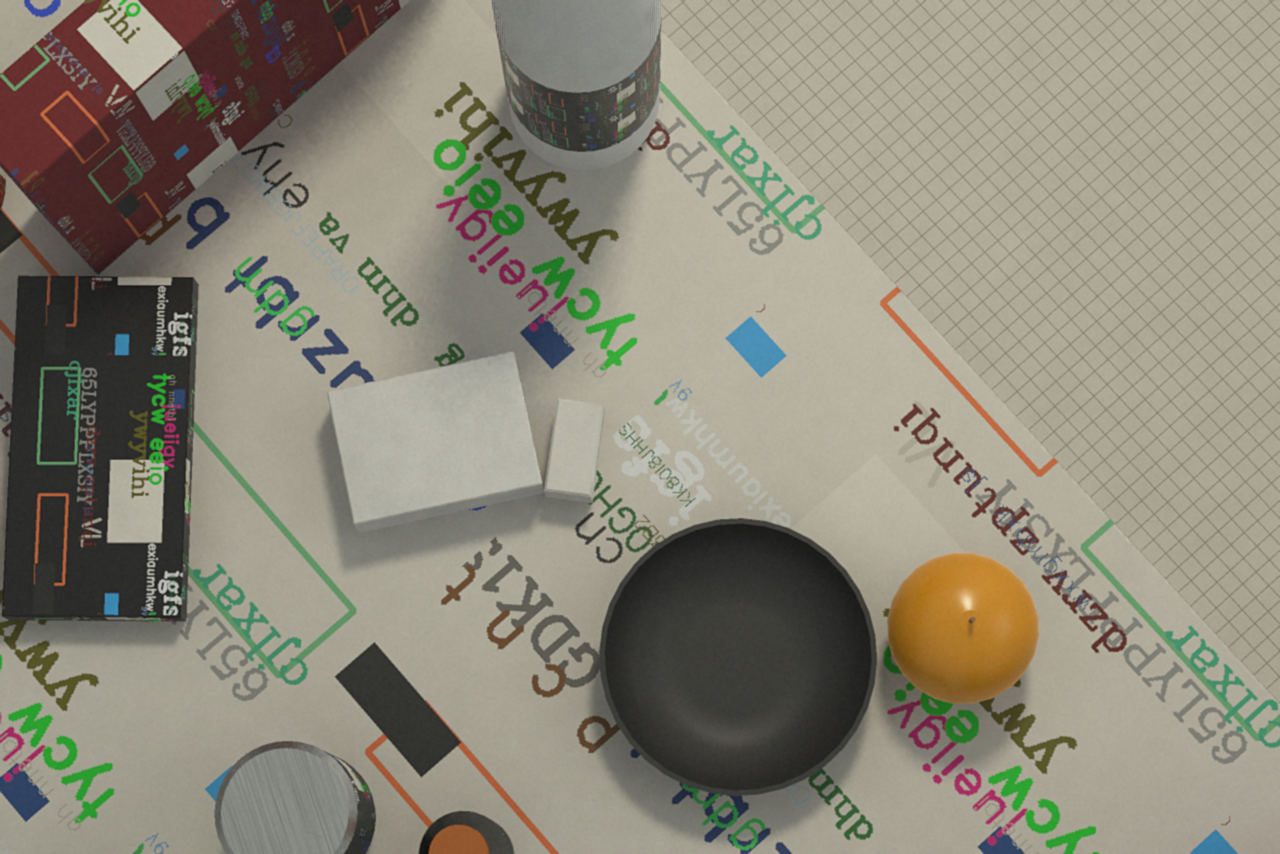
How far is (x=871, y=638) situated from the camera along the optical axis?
1.512 meters

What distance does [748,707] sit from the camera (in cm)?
153.5

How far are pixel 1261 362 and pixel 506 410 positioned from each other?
3.331 ft

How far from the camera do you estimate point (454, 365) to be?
1536mm

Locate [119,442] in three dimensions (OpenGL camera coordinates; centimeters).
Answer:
(-29.2, -0.9, -154.3)

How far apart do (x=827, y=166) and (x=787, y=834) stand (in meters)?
0.965

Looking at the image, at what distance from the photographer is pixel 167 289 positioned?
5.113 ft

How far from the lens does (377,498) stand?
4.998ft

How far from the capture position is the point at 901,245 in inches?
93.06

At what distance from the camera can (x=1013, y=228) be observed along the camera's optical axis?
93.16 inches

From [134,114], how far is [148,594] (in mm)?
276

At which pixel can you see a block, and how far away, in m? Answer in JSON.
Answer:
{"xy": [574, 450], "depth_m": 1.538}

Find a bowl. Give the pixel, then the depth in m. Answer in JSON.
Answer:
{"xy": [738, 657], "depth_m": 1.540}

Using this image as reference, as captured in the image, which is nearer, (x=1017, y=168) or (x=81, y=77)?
(x=81, y=77)

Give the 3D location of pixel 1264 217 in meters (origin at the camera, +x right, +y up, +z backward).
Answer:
(0.538, 0.180, -2.368)

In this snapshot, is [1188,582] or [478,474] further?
[1188,582]

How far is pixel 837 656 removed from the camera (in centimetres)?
153.1

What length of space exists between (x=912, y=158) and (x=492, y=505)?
36.26 inches
